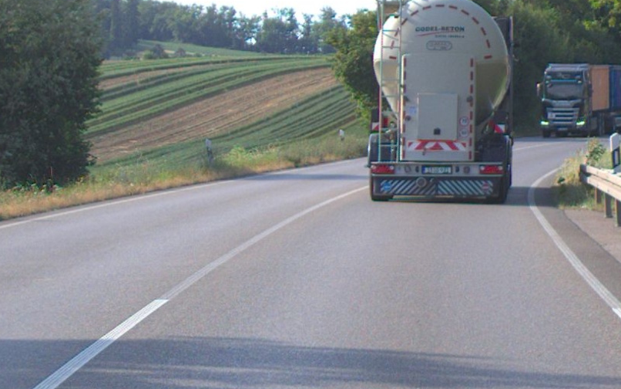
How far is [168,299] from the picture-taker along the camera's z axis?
21.6 meters

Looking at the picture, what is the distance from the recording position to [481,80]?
155 feet

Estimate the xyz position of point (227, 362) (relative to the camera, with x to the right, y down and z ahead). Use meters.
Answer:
(-0.51, 1.03, 16.36)

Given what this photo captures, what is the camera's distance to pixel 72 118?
70.8m

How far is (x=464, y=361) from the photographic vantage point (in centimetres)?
1658

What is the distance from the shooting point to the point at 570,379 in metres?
15.5

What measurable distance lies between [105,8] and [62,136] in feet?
11.8

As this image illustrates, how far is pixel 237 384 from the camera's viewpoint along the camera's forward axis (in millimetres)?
14999

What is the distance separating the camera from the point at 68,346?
1735 cm

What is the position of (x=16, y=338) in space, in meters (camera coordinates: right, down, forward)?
(-2.01, 0.97, 18.09)

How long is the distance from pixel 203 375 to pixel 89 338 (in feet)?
8.86

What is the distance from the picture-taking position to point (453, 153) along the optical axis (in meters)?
47.1

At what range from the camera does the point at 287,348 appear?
57.2ft

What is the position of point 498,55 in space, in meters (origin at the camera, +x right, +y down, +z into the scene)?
(3.35, -2.46, 46.94)

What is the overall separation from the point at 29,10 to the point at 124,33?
2.58m
